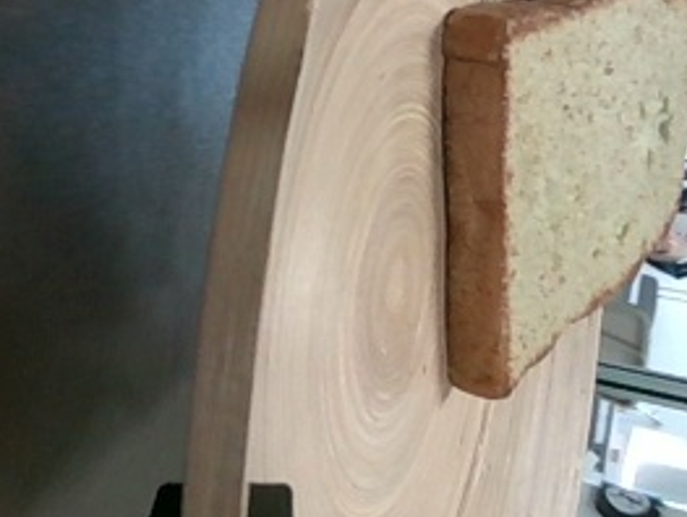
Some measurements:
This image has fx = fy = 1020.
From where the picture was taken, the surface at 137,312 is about 0.247 meters away.
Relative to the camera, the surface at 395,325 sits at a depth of 0.274 meters.
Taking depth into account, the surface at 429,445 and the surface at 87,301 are 0.126 meters apart.
